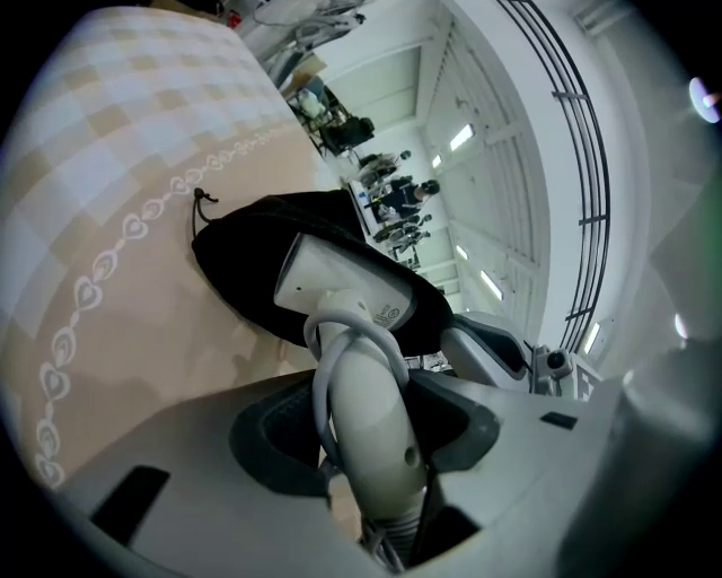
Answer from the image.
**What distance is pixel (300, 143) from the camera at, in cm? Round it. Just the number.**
27

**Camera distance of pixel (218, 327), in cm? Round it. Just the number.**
10

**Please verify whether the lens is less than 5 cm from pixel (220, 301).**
no

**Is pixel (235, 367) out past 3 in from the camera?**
yes

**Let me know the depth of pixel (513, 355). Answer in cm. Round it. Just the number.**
12

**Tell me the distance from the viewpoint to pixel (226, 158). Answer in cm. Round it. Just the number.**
12

